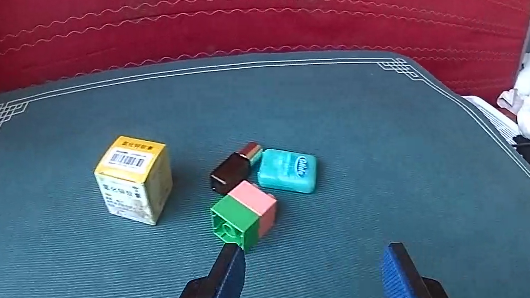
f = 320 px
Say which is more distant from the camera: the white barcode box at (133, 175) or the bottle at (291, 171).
The bottle

